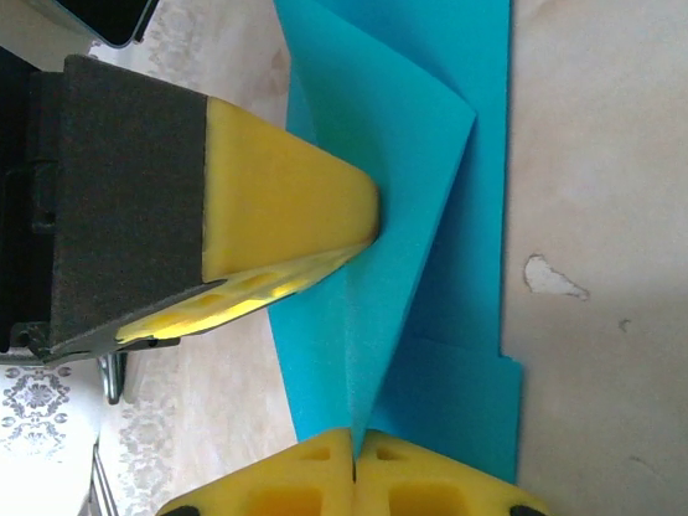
In this image, the depth of the spot at pixel [164, 94] is roughly 94 mm.
In camera coordinates, the spot at pixel [260, 190] has a depth of 94 mm.
The distance from the camera to the spot at pixel [236, 225] is 91 mm.
From the viewpoint of this photo, the spot at pixel [48, 267] is 111 mm away.
Relative to the camera, the spot at pixel [401, 365] sits at a depth of 103 mm.
The spot at pixel [274, 151] sits 96 mm from the camera.
